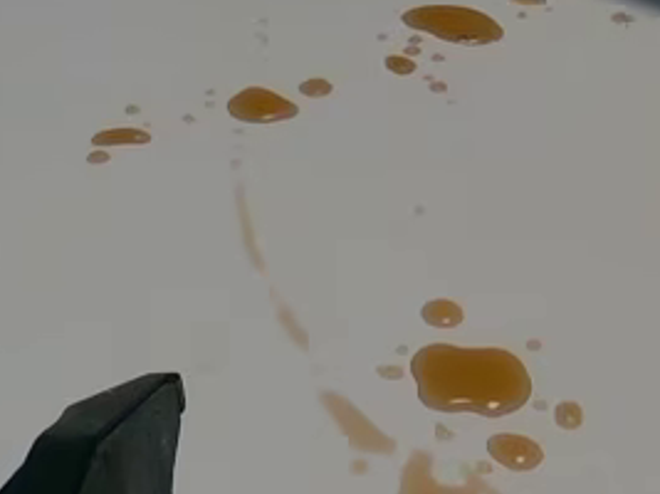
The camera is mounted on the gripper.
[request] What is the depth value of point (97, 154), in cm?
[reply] 29.0 centimetres
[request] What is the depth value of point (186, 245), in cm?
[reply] 26.3 centimetres
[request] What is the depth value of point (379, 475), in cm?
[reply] 20.8 centimetres
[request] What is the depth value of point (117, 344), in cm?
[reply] 23.4 centimetres
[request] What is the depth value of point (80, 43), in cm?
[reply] 33.5 centimetres
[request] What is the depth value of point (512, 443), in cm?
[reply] 21.7 centimetres
